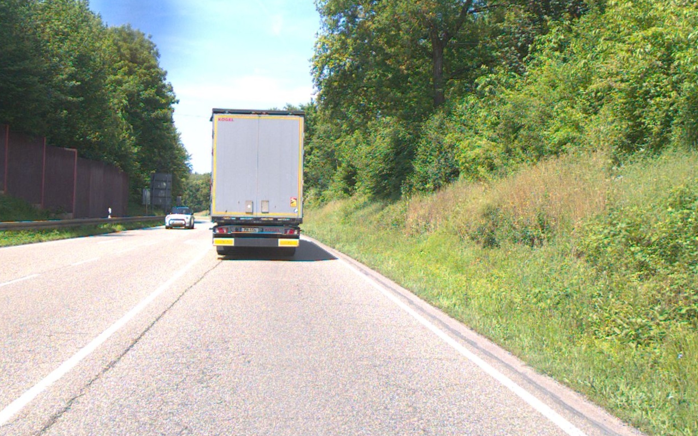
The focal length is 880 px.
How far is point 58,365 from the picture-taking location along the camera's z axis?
26.8 ft

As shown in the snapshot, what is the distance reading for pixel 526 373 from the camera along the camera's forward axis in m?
8.44

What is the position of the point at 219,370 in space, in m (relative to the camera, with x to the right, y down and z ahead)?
(-1.21, 1.36, 8.24)

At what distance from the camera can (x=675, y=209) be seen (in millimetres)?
11490

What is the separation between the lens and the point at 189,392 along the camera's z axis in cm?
730

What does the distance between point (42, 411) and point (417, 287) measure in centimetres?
1037

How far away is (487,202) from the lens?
21.1 m

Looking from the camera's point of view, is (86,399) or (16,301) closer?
(86,399)

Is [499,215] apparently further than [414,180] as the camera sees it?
No

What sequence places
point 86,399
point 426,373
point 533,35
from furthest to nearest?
point 533,35
point 426,373
point 86,399

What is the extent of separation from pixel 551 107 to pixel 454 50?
1973 centimetres

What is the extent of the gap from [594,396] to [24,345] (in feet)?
19.1

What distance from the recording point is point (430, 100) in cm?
4206

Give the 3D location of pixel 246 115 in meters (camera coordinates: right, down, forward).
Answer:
(-2.75, -2.63, 23.50)

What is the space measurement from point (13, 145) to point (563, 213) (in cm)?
3415

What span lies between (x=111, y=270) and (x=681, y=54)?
1257cm

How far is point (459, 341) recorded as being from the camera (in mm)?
10337

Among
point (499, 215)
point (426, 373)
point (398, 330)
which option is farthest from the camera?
point (499, 215)

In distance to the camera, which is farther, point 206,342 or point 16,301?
point 16,301

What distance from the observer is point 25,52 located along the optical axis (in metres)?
41.2

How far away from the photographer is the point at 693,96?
15.1 m

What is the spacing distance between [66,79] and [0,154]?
602 centimetres

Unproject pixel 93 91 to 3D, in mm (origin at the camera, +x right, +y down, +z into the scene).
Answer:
(-16022, -7573, 54438)
